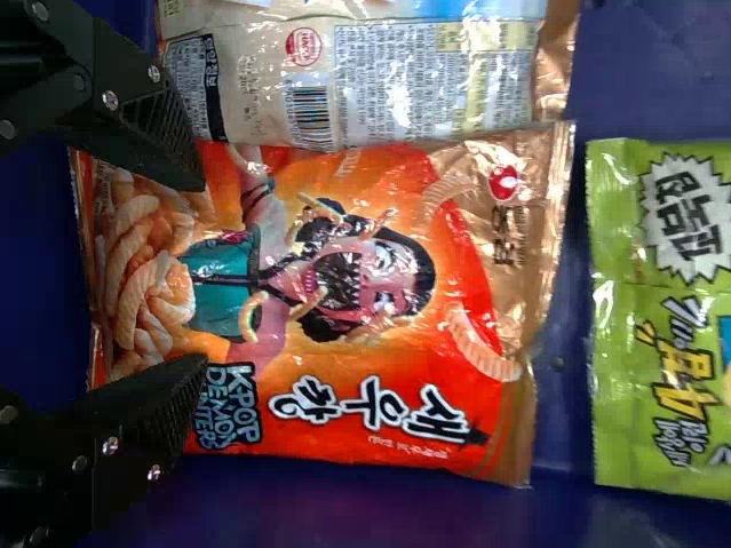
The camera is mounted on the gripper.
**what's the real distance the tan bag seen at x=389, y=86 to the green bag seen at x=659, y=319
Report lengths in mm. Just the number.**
156

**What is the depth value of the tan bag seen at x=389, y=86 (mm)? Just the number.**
186

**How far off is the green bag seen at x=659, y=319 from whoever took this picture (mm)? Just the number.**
197

